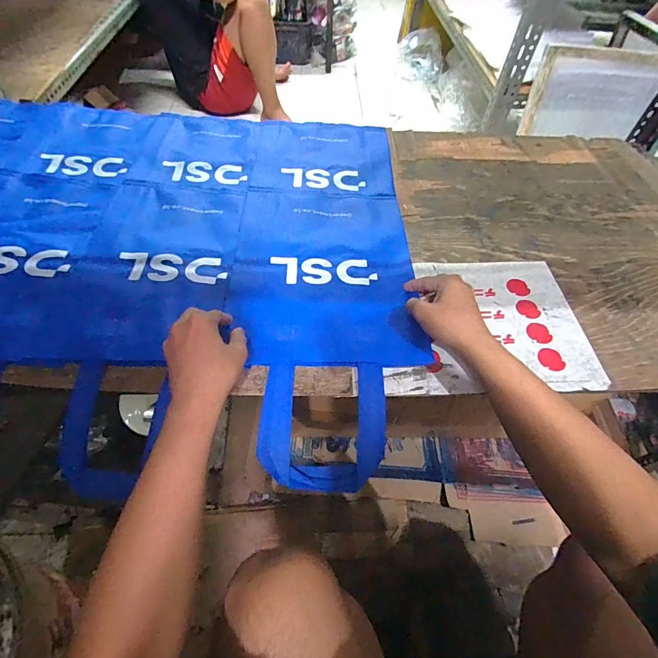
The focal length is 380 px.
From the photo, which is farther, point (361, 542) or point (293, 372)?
point (361, 542)

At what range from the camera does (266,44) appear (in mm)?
1568

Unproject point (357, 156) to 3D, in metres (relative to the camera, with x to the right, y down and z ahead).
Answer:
(0.054, -0.324, 0.724)

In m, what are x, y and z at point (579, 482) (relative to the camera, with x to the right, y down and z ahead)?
(0.212, 0.130, 0.326)

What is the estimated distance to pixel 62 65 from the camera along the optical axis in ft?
3.312

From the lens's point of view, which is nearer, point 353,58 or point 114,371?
point 114,371

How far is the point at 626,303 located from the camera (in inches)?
20.70

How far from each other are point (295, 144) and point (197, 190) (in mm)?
223

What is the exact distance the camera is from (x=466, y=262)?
56.9 cm

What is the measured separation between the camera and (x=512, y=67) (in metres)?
1.157

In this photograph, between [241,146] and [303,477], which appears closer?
[303,477]

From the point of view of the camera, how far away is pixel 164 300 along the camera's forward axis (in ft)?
1.625

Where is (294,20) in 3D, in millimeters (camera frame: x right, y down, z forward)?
(-195, -1725, 2151)

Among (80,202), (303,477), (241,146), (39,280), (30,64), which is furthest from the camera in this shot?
(30,64)

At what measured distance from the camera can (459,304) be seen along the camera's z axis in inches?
16.60

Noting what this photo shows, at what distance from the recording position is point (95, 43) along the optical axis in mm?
1171

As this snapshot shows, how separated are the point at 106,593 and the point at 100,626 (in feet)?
0.059

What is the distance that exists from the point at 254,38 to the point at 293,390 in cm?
169.1

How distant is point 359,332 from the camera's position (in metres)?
0.477

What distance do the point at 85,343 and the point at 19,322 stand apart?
89 millimetres

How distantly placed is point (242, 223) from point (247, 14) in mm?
1402

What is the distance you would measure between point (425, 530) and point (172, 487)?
2.064 feet

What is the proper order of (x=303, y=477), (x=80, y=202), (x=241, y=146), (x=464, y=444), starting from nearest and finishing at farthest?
(x=303, y=477), (x=80, y=202), (x=241, y=146), (x=464, y=444)
